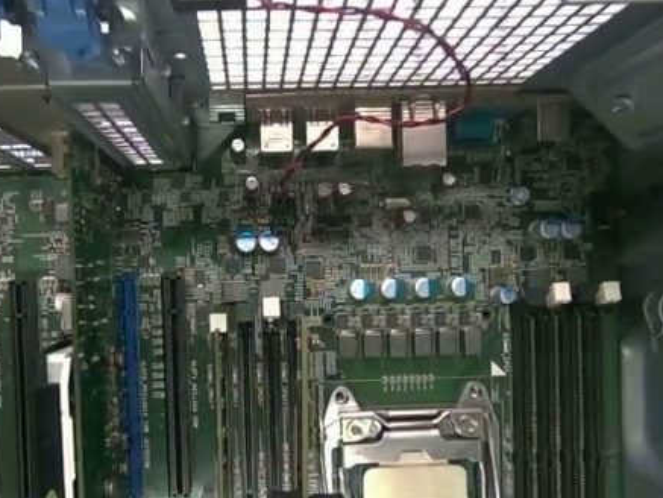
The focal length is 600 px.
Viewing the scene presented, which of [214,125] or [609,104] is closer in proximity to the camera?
[609,104]

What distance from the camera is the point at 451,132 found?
25.3 cm

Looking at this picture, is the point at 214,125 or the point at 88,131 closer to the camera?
the point at 88,131

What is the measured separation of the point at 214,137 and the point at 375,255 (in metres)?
0.082

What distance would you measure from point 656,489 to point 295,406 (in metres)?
0.147

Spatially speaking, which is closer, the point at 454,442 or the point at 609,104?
the point at 609,104

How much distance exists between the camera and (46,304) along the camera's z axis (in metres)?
0.233

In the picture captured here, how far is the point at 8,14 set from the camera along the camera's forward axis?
0.131 meters

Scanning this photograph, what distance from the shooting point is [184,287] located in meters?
0.240

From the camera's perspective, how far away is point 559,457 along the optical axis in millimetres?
257

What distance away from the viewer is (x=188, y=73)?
0.189 m

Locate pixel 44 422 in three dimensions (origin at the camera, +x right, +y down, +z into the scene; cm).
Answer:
(-8.5, 5.2, 16.8)

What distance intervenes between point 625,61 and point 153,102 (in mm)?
135

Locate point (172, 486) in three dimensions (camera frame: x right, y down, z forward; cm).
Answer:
(-6.5, 9.7, 23.5)

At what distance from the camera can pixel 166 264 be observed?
24.3cm

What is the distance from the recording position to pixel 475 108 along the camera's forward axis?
0.809 feet

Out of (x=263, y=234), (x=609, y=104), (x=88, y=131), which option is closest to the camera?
(x=88, y=131)

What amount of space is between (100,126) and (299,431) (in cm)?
14.3

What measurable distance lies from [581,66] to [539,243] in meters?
0.082

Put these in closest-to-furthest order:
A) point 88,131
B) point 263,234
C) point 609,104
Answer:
1. point 88,131
2. point 609,104
3. point 263,234

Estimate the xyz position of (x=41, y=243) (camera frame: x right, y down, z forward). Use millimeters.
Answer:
(-119, -2, 236)

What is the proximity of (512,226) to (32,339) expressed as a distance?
204 mm

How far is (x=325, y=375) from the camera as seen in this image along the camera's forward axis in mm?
248
